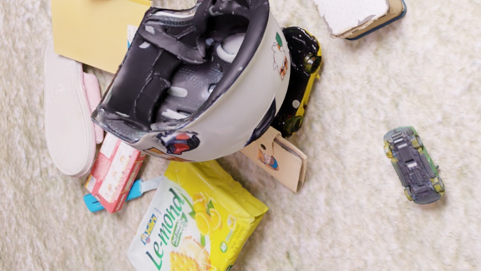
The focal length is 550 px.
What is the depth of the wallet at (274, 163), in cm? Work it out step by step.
Opposite edges: (245, 147), (300, 189)
True size ≈ 9.3 cm
Size in the image = √((300 - 245)² + (189 - 147)²) = 69 px
Distance = focal length × true size / size in the image = 550 × 9.3 / 69 = 74.1 cm
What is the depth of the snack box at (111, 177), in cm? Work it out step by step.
Opposite edges: (123, 142), (91, 211)
True size ≈ 12.7 cm
Size in the image = √((123 - 91)² + (211 - 142)²) = 76 px
Distance = focal length × true size / size in the image = 550 × 12.7 / 76 = 91.9 cm
